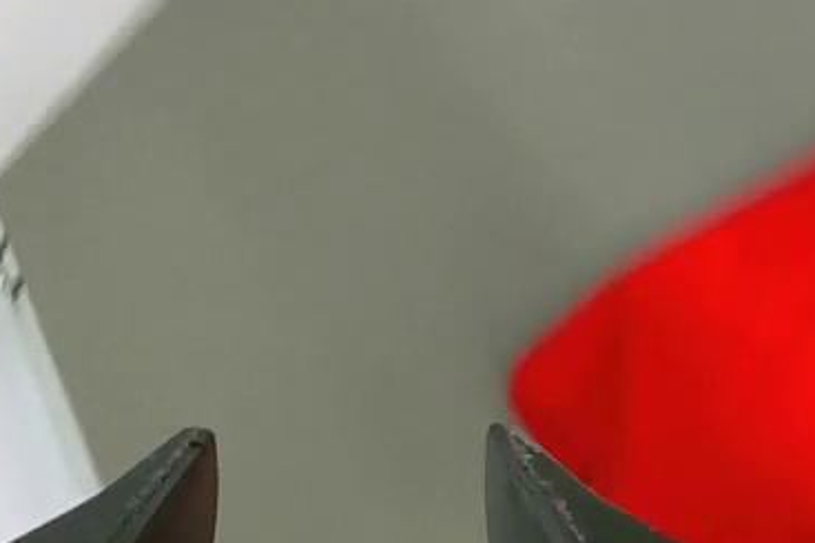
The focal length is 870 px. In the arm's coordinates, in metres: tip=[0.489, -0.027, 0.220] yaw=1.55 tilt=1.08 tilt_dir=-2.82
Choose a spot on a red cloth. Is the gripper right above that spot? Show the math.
Red cloth: pixel (800, 391)
Spot straight below the gripper: (638, 443)
Gap right in the image ≈ 0.053 m
Gap up in the image ≈ 0.017 m
Image right, in the arm's axes = (cos(yaw), sin(yaw)) = (cos(1.55), sin(1.55)) = (0.021, 1.000)
Image up, in the arm's axes = (-sin(yaw), cos(yaw)) = (-1.000, 0.021)
Move = gap right × image right + gap up × image up = 0.053 × (0.021, 1.000) + 0.017 × (-1.000, 0.021) = (-0.016, 0.053) m
New position = tip + move = (0.489, -0.027) + (-0.016, 0.053) = (0.473, 0.026) m
Distance to move = √((-0.016)² + 0.053²) = 0.055 m
Lined up (within 0.02 m)? 0.055 ≥ 0.02, so no
